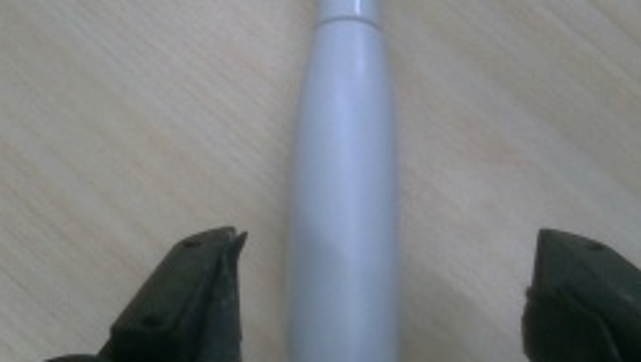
Relative to the camera, the toothbrush @ [342, 240] sits at a depth of 0.123 m.
Relative to the camera, the spot at [480, 285] sits at a depth of 0.142 m.
Relative to the camera, the spot at [63, 14] sits at a depth of 0.158 m.
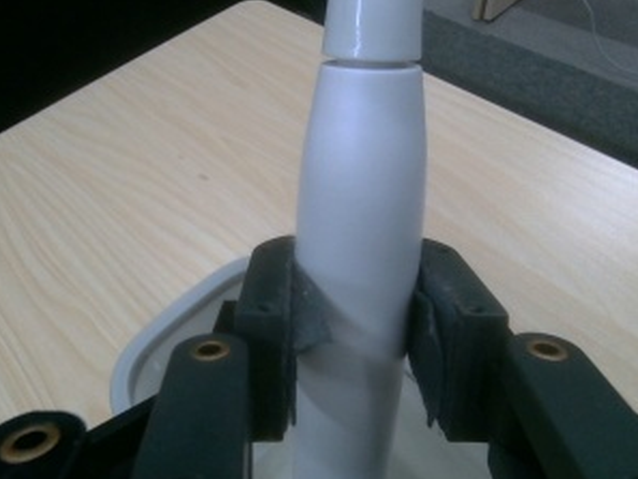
Relative to the camera, the white handle @ [364, 187] sits at a depth of 0.081 m.
Relative to the camera, the spot at [5, 16] sits at a depth of 0.411 m.
Relative to the camera, the spot at [9, 392] sits at a depth of 0.260 m.
